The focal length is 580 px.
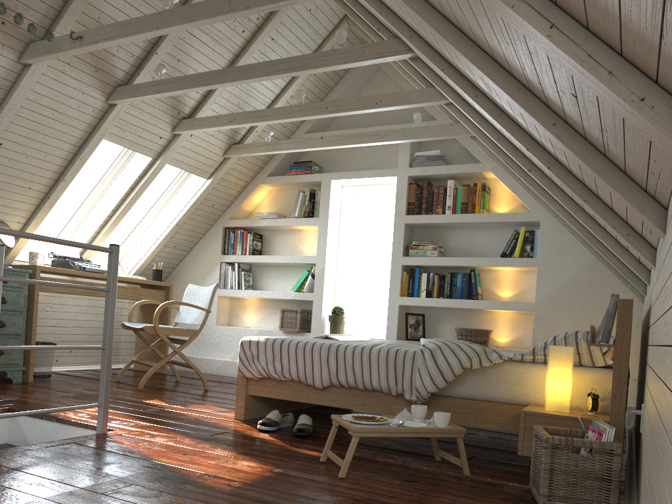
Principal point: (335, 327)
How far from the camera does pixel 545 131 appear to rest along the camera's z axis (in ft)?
4.69

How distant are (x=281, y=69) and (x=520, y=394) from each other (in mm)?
2107

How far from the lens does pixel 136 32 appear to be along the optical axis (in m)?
2.79

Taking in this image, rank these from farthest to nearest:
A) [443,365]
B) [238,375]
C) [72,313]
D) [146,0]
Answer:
[72,313], [146,0], [238,375], [443,365]

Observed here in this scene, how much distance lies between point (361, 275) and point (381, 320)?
0.45 meters

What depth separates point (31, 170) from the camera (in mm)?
3824

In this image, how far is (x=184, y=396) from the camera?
150 inches

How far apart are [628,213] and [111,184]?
13.0 feet

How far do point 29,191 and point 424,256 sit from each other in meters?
2.89

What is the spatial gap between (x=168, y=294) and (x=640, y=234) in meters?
4.08

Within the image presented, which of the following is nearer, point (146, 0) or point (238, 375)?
point (238, 375)

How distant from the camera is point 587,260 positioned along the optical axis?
400 cm

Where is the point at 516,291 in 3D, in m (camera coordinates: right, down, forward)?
(1.38, -0.27, 4.41)

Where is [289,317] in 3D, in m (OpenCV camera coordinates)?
(-0.41, -0.09, 5.05)

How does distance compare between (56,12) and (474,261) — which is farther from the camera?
(474,261)

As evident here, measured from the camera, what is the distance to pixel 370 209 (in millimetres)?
5161

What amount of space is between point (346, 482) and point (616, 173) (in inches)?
50.3

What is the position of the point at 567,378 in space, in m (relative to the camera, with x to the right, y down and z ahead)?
(0.88, 0.20, 2.19)

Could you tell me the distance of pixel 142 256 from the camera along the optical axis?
5.25 meters

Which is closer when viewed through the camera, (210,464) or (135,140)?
(210,464)

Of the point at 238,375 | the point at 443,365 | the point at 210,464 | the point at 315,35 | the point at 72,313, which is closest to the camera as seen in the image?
the point at 210,464

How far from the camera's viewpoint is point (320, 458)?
228cm

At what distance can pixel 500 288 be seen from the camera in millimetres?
4465
